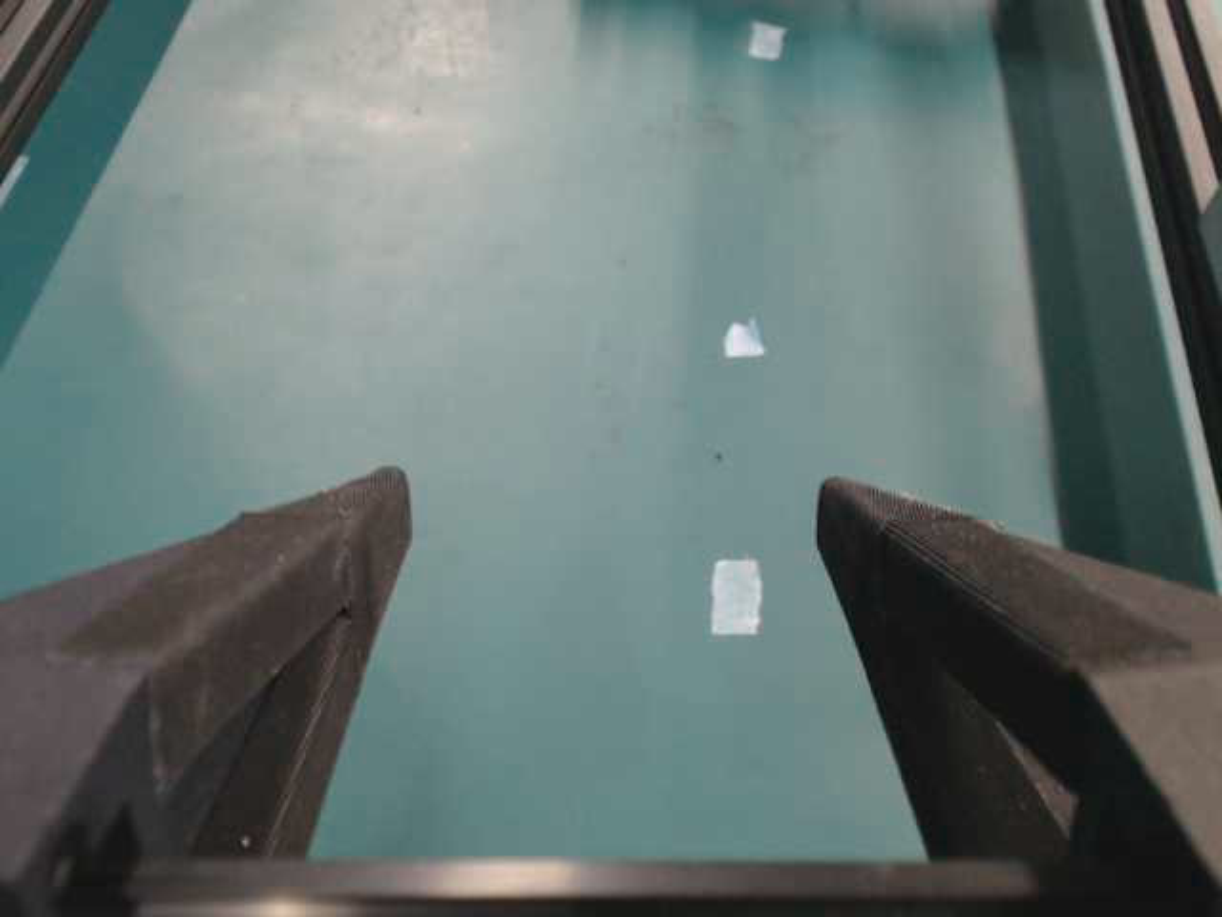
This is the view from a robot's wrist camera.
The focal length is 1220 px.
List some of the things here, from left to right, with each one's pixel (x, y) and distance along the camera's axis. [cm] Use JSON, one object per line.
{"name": "white tape piece", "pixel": [736, 583], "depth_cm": 25.8}
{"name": "white tape piece", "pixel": [739, 341], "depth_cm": 29.9}
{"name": "white tape piece", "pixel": [766, 42], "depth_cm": 37.2}

